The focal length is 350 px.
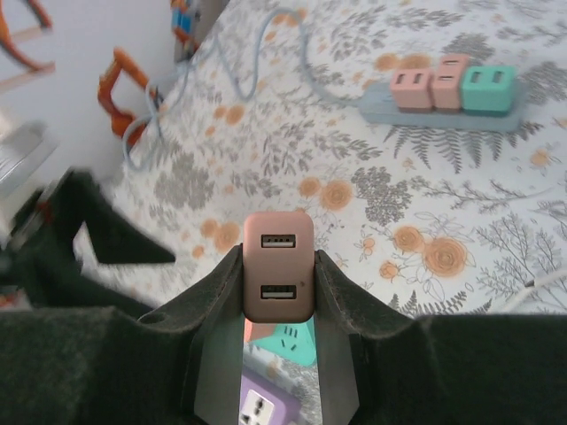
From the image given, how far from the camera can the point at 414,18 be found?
474 mm

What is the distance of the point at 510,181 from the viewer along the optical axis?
341 millimetres

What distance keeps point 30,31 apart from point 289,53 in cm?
45.1

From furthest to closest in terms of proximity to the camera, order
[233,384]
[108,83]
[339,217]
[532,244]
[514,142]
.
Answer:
1. [108,83]
2. [339,217]
3. [514,142]
4. [532,244]
5. [233,384]

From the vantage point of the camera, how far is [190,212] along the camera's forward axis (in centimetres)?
56.9

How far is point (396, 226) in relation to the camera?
1.261ft

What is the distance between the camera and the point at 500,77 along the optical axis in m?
0.308

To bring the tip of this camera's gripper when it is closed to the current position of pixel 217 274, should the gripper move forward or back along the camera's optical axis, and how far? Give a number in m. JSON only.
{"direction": "back", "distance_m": 0.040}

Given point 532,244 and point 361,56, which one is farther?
point 361,56

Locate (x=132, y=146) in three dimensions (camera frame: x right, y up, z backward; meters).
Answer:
(-0.334, 0.141, -0.758)

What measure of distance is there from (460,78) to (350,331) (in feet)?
1.120

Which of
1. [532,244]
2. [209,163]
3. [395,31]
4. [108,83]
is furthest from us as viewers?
[108,83]

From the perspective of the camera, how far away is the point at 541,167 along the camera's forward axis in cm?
33.1

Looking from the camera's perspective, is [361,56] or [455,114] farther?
[361,56]

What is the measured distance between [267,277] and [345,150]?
1.179ft

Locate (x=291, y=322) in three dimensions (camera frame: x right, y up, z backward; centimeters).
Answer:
(0.2, -3.9, -12.3)

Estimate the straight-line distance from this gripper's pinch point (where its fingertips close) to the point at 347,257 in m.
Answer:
0.265

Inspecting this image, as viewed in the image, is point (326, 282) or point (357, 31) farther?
point (357, 31)

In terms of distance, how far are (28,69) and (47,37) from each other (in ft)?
0.217

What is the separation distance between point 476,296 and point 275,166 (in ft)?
0.996

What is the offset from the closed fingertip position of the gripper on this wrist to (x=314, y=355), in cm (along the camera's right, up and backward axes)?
(3.1, -12.6, -19.8)

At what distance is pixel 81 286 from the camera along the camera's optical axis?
25.0cm

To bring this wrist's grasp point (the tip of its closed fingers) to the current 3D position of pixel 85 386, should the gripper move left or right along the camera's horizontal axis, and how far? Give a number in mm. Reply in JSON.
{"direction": "left", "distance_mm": 16}

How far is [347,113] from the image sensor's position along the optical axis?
0.474 meters

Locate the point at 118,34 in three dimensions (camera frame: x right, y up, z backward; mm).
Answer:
(-335, 354, -693)

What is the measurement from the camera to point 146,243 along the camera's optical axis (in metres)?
0.341

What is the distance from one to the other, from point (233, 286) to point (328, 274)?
0.030m
